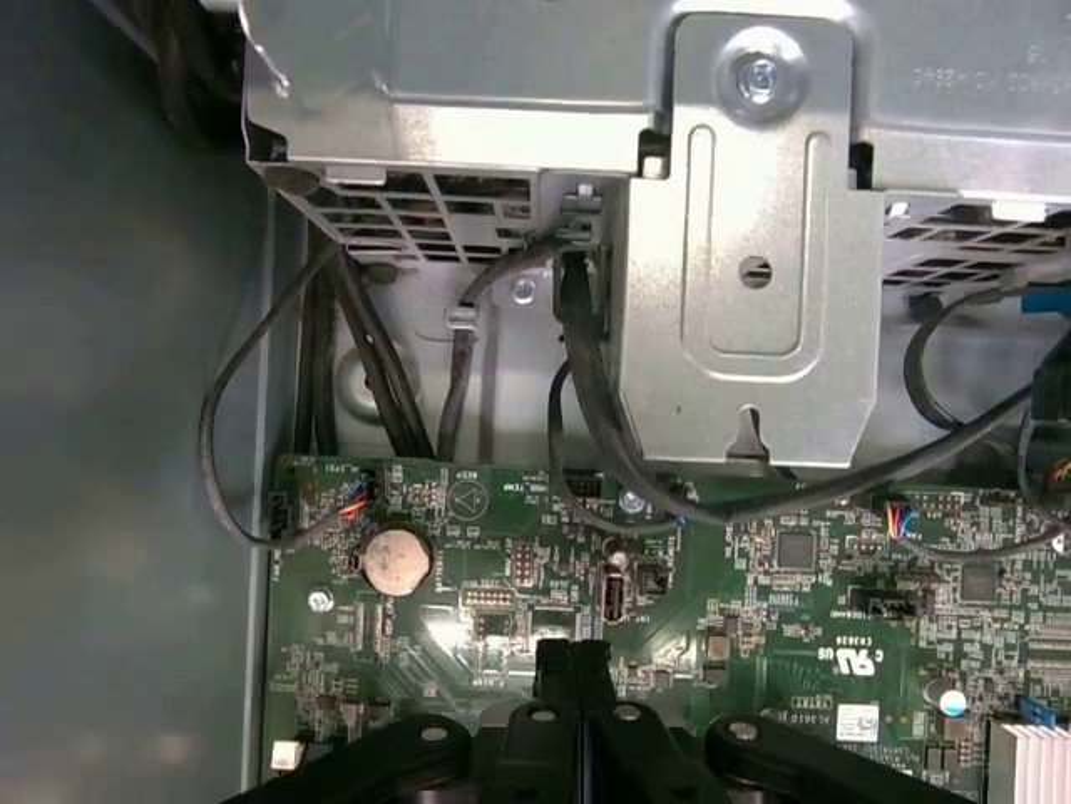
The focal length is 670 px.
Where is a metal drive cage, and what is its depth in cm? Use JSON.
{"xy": [762, 253], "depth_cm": 12.3}
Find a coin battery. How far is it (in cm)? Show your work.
Pixel: (399, 556)
Edges: (370, 585), (421, 534)
Size in pixels = sqrt((421 - 370)^2 + (585 - 534)^2) = 72 px
Actual size: about 2.2 cm
Depth = focal length * actual size / size in pixels = 670 * 2.2 / 72 = 20.5 cm
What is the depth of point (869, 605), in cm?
20.2
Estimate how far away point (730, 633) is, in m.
0.20
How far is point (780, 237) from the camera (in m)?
0.12
